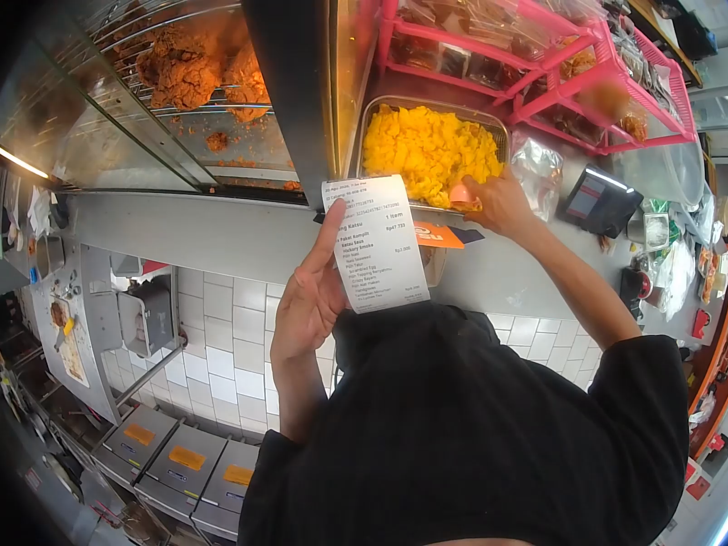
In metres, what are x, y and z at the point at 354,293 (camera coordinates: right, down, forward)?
(-0.010, 0.021, 0.281)

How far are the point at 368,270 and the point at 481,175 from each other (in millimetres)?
367

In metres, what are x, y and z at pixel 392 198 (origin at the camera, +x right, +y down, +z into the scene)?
(0.025, -0.068, 0.251)

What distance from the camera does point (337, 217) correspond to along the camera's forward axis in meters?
0.250

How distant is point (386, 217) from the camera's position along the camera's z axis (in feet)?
0.825

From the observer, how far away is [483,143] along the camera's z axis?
477mm

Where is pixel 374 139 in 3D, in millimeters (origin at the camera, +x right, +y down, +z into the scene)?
(15, -240, 465)

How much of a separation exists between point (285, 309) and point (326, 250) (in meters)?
0.067

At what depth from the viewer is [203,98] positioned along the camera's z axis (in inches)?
8.56

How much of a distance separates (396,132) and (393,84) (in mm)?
175

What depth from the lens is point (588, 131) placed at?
1.462 feet

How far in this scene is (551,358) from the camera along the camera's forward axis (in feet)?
4.869

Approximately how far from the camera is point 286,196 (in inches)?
16.94

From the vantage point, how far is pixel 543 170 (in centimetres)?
51.3

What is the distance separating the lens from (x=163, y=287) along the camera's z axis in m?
1.297

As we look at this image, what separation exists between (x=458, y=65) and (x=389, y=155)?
0.908ft

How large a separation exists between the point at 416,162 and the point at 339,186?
0.271 metres
